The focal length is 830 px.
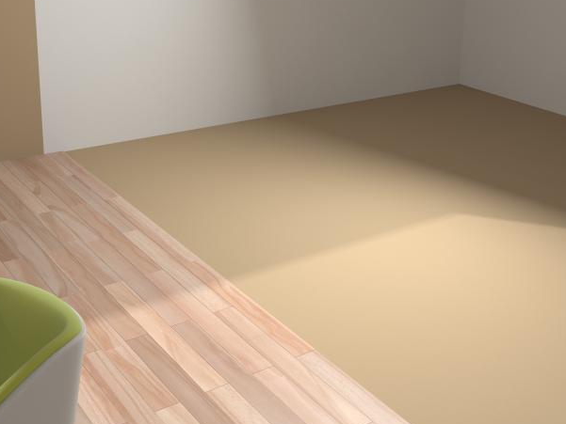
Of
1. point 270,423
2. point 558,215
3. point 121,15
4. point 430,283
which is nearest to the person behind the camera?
point 270,423

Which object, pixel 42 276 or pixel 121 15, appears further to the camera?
pixel 121 15

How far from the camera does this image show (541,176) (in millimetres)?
4559

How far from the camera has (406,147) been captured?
5.00 m

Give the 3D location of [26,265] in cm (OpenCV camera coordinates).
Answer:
(-104, 21, 353)

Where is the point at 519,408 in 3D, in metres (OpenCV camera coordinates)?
(0.74, 0.61, 2.65)

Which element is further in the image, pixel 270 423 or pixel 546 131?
pixel 546 131

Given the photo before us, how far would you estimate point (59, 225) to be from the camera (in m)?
3.90

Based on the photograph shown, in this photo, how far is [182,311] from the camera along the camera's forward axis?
319 cm

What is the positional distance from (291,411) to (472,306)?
939 mm

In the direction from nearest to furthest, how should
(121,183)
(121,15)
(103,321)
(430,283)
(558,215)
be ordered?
(103,321) < (430,283) < (558,215) < (121,183) < (121,15)

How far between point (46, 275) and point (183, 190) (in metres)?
1.03

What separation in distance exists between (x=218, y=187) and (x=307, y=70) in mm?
1582

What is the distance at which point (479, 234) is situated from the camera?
3839 millimetres

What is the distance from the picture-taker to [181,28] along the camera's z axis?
4974mm

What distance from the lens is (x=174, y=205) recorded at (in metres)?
4.13

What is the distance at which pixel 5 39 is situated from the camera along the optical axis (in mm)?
4439

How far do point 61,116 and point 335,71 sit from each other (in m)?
1.94

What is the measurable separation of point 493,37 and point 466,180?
2.03m

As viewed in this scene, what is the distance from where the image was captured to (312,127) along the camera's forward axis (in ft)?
17.5

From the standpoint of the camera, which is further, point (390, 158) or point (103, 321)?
point (390, 158)

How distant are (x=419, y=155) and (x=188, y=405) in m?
2.60

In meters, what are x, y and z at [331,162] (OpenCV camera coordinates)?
(0.28, -0.28, 4.74)
